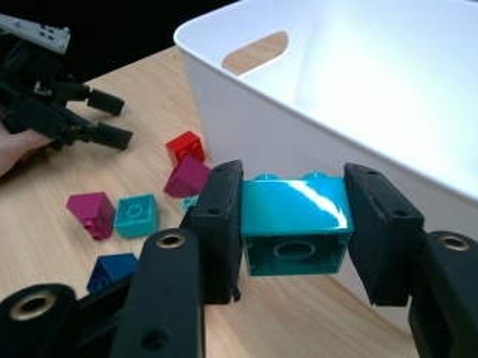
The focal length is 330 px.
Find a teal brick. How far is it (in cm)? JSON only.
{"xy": [295, 224], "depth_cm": 9.4}
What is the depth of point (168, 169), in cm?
35.3
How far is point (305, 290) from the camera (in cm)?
24.5
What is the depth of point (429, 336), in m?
0.066
